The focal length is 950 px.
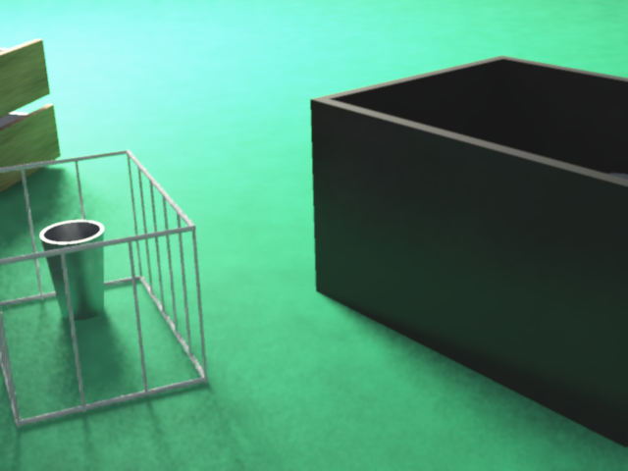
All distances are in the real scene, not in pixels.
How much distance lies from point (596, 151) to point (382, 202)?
290mm

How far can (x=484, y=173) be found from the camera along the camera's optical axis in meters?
0.818

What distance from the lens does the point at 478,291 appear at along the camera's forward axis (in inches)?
33.95

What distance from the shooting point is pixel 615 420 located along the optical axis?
0.776 m

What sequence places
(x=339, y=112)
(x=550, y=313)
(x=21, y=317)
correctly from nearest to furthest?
(x=550, y=313), (x=339, y=112), (x=21, y=317)

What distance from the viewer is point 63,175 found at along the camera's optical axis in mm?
1476

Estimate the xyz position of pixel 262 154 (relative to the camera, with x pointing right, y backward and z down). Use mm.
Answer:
(-84, -1546, -132)

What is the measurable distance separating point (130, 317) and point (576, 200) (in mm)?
499

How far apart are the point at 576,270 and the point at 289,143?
887mm

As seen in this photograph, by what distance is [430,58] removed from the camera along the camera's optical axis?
7.215 ft

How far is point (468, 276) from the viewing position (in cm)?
86.7

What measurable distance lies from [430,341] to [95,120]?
1.040 meters

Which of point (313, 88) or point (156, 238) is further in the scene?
point (313, 88)

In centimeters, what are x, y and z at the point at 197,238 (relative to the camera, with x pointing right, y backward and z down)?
(-14.9, -121.9, 0.4)

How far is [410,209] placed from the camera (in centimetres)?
90.5

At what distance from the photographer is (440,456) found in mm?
772

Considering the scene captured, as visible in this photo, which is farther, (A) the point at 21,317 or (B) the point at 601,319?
(A) the point at 21,317
